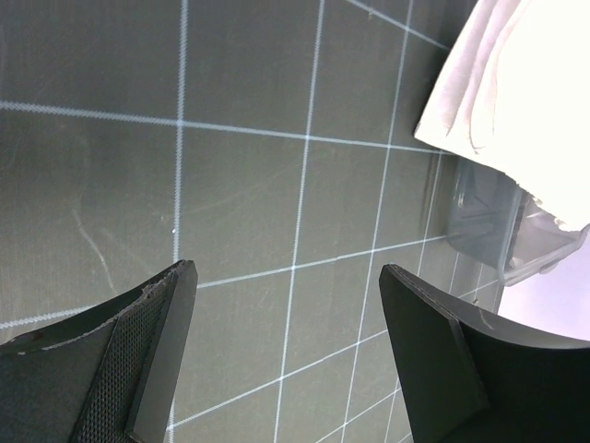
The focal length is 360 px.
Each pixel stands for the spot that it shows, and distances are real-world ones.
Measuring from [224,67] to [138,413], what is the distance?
0.653 feet

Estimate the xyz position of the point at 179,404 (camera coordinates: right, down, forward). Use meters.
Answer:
(-0.086, 0.133, 0.264)

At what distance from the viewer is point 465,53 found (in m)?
0.35

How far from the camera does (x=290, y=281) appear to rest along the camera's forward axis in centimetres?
31.0

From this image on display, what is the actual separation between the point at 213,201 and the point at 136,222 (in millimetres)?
51

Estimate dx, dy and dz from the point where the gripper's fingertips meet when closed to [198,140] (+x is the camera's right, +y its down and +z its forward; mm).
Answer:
(-58, -70, 77)

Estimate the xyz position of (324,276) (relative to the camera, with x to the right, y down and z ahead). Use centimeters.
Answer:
(2.7, 4.9, 33.8)

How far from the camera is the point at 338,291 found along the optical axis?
35.8 cm

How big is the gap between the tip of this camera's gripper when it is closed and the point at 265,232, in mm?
133

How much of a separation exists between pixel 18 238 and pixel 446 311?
0.645 ft

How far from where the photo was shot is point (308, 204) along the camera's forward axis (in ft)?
0.99

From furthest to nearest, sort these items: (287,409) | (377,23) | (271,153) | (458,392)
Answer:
(287,409) → (377,23) → (271,153) → (458,392)

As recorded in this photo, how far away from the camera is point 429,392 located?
9.7cm

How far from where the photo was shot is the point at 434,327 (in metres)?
0.09

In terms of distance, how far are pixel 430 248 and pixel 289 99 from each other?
11.44 inches

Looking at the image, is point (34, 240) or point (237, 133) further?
point (237, 133)

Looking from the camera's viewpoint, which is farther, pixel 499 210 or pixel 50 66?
pixel 499 210

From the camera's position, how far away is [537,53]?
332mm

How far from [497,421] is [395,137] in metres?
0.32

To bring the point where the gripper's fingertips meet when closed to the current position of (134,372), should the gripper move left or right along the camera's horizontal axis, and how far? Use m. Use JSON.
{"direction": "left", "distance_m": 0.037}

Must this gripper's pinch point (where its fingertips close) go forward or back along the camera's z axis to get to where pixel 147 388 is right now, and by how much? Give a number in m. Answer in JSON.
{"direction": "back", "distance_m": 0.052}

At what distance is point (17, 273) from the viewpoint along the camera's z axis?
18.1 centimetres

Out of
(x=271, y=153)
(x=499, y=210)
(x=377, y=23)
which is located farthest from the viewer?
(x=499, y=210)

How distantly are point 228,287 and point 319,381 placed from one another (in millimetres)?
173

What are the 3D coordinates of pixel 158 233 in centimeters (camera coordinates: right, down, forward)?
(-8.5, 0.6, 22.4)

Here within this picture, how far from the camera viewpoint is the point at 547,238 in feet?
1.89

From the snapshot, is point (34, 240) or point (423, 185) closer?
point (34, 240)
